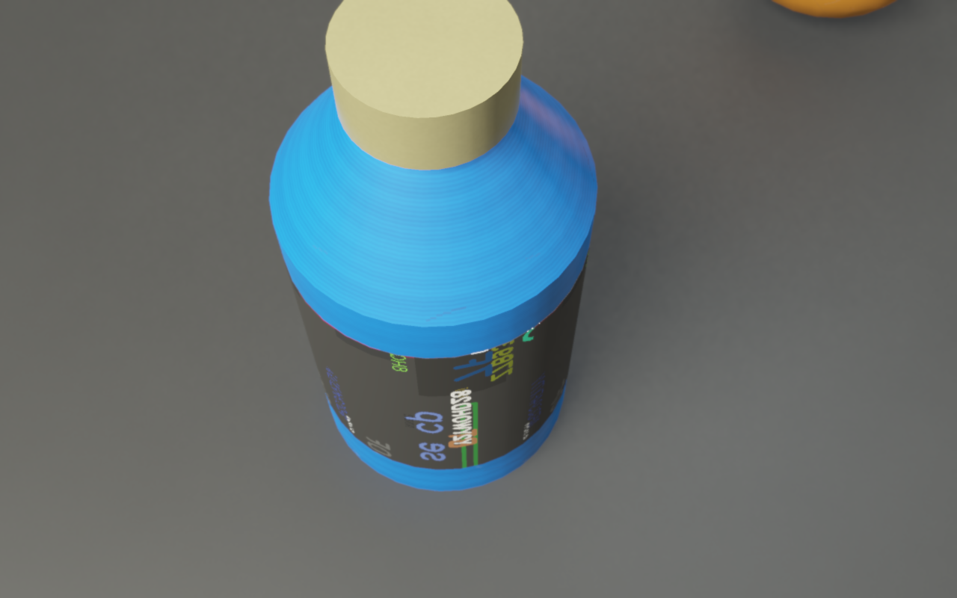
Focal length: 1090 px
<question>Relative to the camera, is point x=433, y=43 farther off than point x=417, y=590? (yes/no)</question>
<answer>No.</answer>
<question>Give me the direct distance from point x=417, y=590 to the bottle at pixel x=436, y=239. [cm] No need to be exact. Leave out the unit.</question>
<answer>10</answer>
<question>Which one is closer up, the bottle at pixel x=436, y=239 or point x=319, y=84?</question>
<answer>bottle at pixel x=436, y=239</answer>
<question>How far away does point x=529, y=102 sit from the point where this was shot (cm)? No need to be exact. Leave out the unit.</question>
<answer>18</answer>
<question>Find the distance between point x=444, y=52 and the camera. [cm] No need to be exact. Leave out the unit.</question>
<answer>16</answer>
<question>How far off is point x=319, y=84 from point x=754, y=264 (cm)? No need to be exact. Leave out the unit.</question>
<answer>13</answer>
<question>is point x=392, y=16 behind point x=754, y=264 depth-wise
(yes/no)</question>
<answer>No.</answer>
